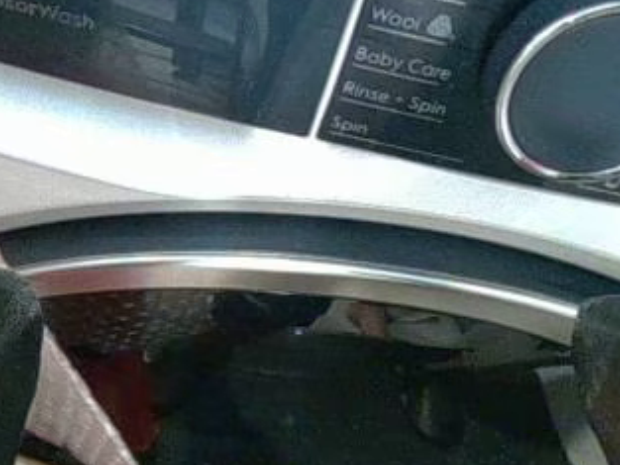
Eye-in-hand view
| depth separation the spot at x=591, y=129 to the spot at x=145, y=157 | 35 millimeters |
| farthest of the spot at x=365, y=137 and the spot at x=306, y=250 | the spot at x=306, y=250 |
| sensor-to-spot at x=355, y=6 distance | 202 millimeters |
